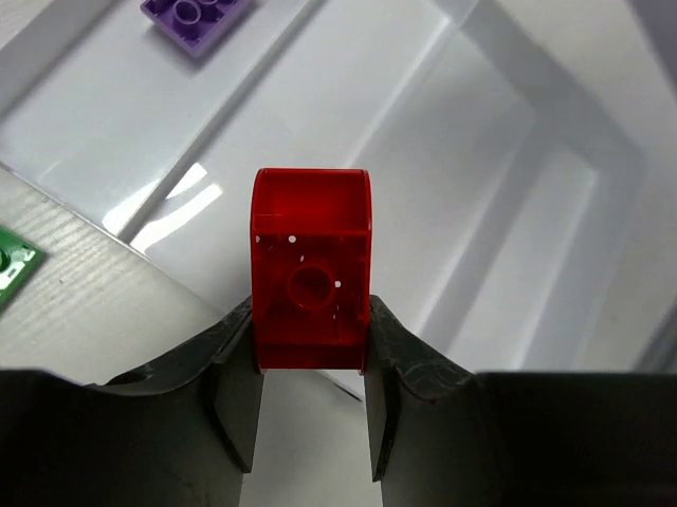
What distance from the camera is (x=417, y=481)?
0.213 feet

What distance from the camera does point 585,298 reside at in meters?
0.300

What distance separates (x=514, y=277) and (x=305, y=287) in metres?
0.245

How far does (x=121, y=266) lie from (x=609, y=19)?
0.453 meters

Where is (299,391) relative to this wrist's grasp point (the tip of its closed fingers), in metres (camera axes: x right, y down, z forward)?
(-0.013, 0.064, 0.100)

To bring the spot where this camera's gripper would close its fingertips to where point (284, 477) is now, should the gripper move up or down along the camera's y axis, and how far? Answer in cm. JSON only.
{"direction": "down", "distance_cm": 11.4}

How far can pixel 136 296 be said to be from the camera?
218mm

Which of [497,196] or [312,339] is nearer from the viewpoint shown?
[312,339]

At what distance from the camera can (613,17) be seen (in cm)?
37.5

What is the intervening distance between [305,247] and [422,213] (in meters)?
0.185

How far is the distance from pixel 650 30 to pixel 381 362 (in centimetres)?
50.2

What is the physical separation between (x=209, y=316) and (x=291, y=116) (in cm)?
12.8

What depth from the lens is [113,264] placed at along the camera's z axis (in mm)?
215

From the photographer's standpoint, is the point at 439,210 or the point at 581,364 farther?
the point at 581,364

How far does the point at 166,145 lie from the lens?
0.224 metres

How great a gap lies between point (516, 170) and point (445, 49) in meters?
0.105

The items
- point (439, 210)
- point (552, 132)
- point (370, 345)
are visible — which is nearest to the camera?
point (370, 345)

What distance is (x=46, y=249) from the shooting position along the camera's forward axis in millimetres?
203

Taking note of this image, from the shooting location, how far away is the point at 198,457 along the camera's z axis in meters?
0.070

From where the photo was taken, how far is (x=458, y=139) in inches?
11.73

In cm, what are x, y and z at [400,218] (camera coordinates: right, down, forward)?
(4.7, -2.6, 27.8)

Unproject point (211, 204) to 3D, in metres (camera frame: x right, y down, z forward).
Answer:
(-0.067, -0.030, 0.232)

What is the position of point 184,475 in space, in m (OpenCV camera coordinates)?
(-0.024, 0.036, 0.068)

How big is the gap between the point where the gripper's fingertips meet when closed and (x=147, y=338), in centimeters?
11.8

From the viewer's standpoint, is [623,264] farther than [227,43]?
Yes

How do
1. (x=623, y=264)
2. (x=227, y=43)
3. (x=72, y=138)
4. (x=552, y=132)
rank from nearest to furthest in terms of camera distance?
(x=72, y=138)
(x=227, y=43)
(x=552, y=132)
(x=623, y=264)

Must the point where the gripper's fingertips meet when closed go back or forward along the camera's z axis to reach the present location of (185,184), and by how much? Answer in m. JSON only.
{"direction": "forward", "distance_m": 0.078}
